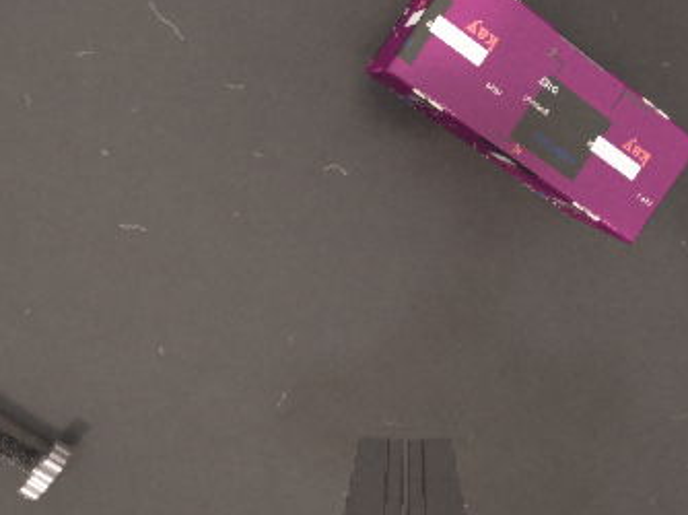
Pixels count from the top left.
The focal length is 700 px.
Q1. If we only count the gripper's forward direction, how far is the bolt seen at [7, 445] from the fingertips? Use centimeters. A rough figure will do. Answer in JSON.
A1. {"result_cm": 9}

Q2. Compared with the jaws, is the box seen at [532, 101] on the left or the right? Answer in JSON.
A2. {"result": "right"}

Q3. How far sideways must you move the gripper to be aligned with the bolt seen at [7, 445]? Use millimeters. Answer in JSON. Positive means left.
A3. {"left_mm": 132}

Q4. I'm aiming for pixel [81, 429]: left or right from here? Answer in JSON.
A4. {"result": "left"}

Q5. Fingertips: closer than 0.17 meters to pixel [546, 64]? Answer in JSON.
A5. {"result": true}

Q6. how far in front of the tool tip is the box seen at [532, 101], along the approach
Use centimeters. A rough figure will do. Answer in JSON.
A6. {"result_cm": 11}

